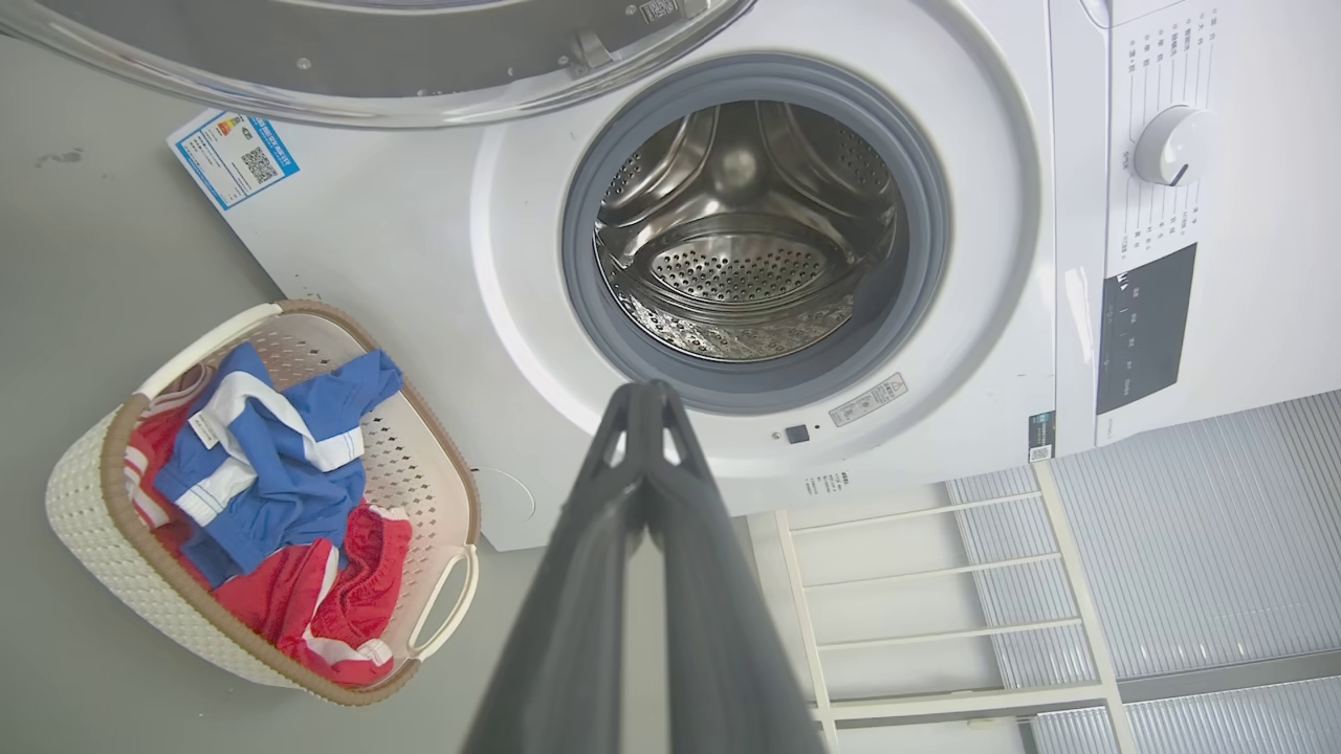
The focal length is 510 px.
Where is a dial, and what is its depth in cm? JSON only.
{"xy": [1175, 139], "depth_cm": 36.6}
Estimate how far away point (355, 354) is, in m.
0.47
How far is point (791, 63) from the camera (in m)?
0.39
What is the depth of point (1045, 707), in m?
1.53
